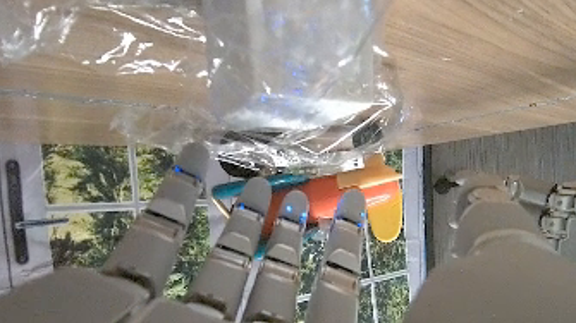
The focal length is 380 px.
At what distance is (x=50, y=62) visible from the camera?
26.6 centimetres

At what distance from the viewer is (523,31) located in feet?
0.790

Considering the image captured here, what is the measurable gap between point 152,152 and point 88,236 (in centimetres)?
15.3

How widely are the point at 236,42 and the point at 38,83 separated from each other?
0.736ft

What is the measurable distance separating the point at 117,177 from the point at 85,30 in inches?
16.87

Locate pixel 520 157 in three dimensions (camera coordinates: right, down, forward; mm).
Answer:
(1083, -17, 1711)

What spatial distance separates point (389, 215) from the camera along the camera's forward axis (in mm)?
514

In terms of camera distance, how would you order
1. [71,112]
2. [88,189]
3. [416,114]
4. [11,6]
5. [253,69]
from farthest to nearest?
[88,189] > [416,114] > [71,112] > [11,6] > [253,69]

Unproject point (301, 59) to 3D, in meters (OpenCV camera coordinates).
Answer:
(0.006, -0.033, 0.147)

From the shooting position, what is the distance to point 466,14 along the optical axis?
215mm

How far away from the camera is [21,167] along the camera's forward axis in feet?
1.795

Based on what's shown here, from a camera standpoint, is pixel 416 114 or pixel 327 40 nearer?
pixel 327 40

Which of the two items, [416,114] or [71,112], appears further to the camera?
[416,114]

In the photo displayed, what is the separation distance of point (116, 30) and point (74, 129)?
0.960ft

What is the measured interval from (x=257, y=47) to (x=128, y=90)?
0.729 feet

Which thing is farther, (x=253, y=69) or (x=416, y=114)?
(x=416, y=114)

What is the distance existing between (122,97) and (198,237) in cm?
36.6

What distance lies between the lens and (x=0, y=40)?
23.1 centimetres

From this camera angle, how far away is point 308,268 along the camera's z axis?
804 millimetres

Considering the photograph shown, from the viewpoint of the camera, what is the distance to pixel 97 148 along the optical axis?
602 millimetres

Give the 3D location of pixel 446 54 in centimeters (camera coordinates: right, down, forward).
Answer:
(11.1, -6.7, 27.2)

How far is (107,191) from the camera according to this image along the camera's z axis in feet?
1.973

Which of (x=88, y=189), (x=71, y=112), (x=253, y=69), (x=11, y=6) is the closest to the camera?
(x=253, y=69)
